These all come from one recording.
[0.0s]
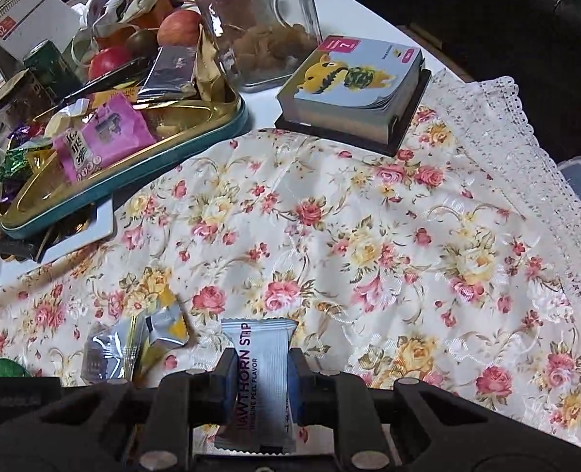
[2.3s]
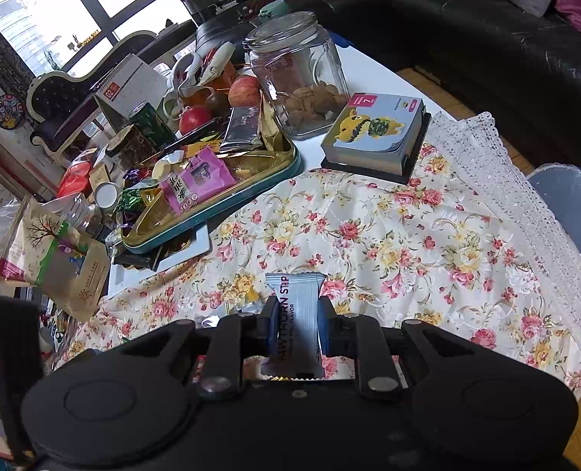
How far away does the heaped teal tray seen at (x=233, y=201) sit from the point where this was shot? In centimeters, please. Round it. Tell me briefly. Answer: Maybe 37 centimetres.
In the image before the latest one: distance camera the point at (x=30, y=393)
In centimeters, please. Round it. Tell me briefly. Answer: Approximately 10 centimetres.
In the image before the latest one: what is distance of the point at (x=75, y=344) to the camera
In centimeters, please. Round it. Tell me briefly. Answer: The camera is 27 centimetres from the point at (x=75, y=344).
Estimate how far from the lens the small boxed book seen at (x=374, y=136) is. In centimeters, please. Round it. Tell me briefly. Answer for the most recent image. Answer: Approximately 33 centimetres.
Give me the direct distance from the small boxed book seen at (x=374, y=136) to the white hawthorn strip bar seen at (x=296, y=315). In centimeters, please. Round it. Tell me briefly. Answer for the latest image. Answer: Straight line: 28 centimetres.
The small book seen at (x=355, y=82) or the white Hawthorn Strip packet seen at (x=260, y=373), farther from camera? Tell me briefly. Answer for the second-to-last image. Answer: I'd go with the small book.
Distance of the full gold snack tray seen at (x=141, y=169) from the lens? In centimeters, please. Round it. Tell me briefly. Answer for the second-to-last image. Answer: Looks like 32 centimetres.
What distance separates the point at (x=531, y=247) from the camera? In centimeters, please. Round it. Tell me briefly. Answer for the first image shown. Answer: About 23 centimetres from the camera.
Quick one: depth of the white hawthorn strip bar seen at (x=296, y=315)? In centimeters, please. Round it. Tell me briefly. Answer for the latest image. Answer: It's about 13 centimetres away.
